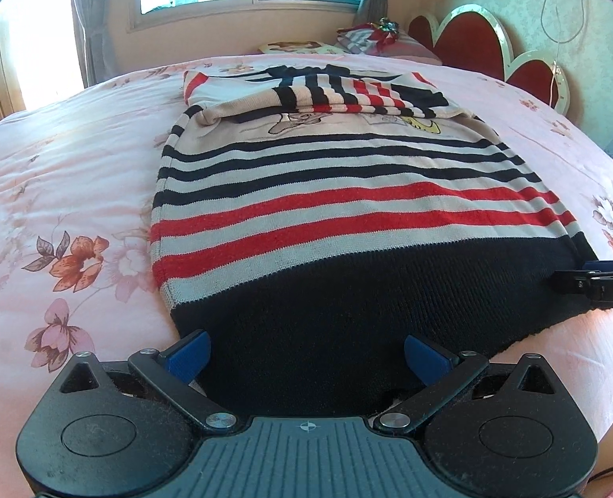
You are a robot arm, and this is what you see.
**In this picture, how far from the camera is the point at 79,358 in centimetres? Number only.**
7.5

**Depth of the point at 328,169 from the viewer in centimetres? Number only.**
24.6

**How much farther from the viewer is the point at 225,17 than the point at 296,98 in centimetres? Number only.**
112.7

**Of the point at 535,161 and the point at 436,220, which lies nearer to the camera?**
point at 436,220

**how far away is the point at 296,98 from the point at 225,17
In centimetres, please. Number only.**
183.0

